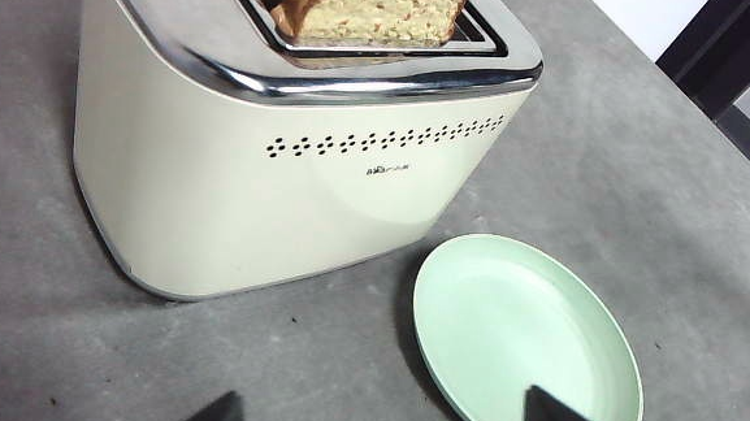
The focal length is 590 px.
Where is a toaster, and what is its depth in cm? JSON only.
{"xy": [247, 159], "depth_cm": 27.2}
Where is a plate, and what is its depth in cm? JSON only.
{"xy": [510, 321], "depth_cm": 48.6}
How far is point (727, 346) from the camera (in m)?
0.602
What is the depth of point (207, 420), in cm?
10.5
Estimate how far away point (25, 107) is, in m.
0.415
